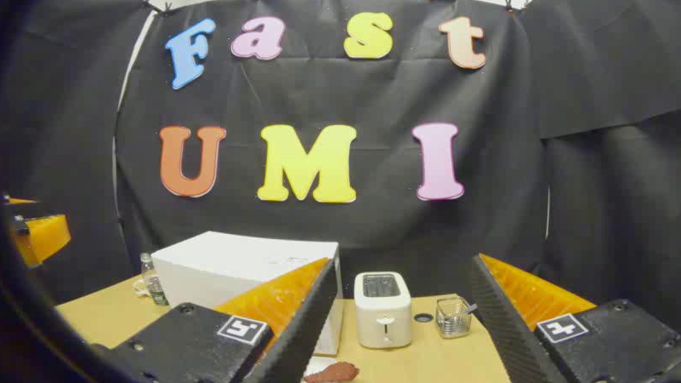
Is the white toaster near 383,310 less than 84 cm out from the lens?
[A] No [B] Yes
B
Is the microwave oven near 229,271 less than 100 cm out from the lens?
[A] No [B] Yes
B
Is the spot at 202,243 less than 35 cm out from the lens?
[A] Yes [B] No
B
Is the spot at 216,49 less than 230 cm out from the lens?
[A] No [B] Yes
B
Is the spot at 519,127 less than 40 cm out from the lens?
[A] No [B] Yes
A
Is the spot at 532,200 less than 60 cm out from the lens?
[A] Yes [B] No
B
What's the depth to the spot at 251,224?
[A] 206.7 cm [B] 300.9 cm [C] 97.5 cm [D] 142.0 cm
C
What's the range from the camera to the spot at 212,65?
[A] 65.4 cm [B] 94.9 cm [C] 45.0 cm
B
